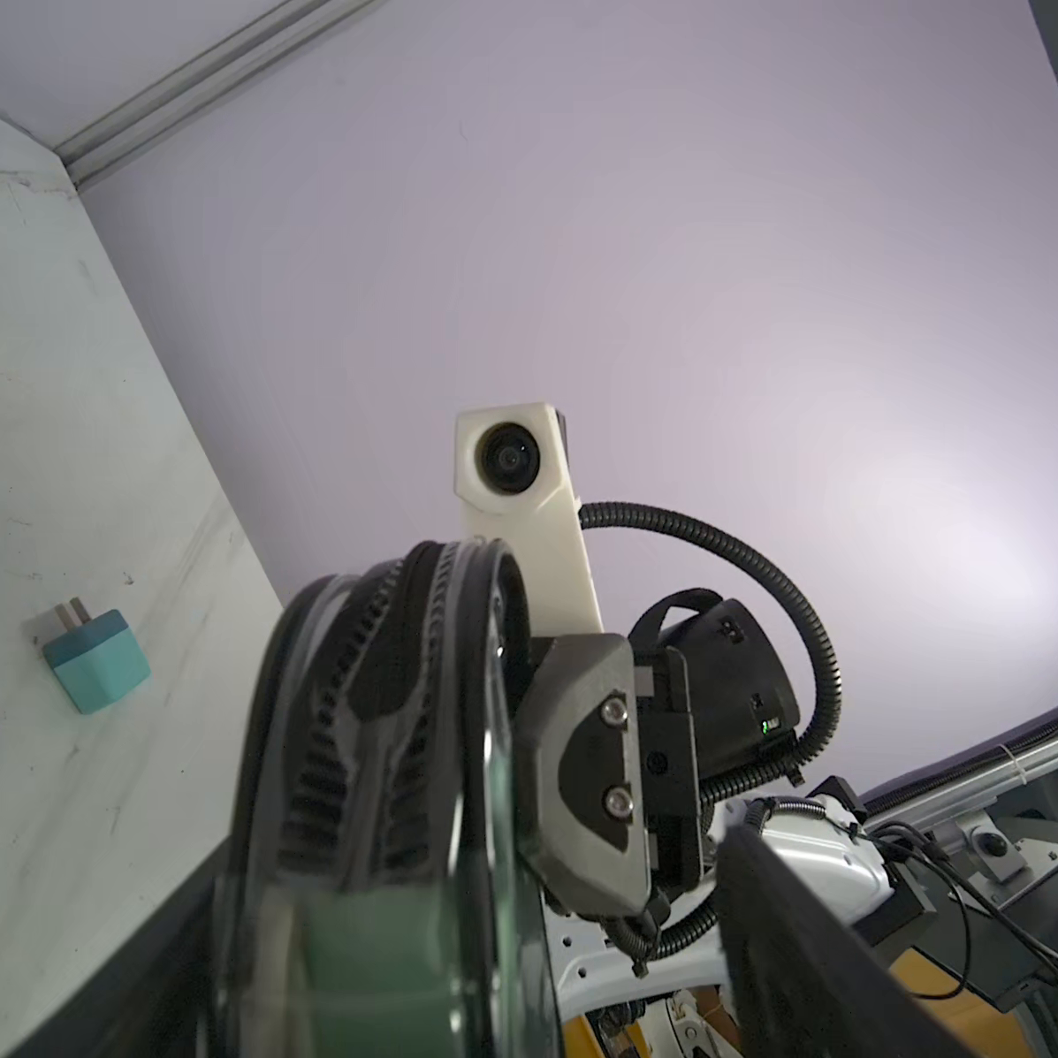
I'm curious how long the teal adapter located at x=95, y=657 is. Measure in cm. 6.7 cm
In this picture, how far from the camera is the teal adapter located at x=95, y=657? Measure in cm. 34.7 cm
